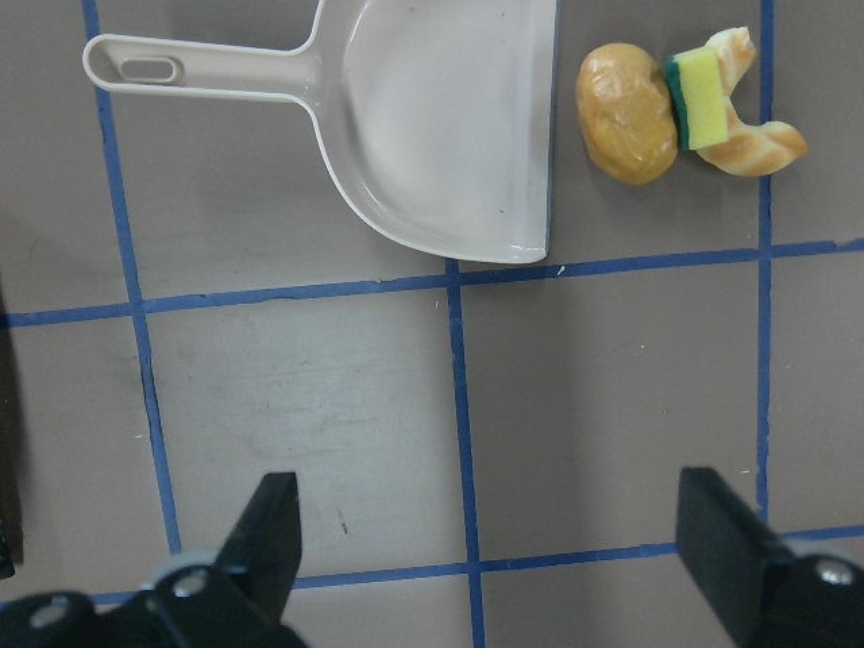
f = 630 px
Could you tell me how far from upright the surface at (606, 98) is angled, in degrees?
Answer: 57
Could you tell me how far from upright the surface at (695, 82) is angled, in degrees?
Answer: 71
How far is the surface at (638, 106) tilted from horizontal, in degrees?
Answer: 5
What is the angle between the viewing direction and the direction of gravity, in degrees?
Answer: 10
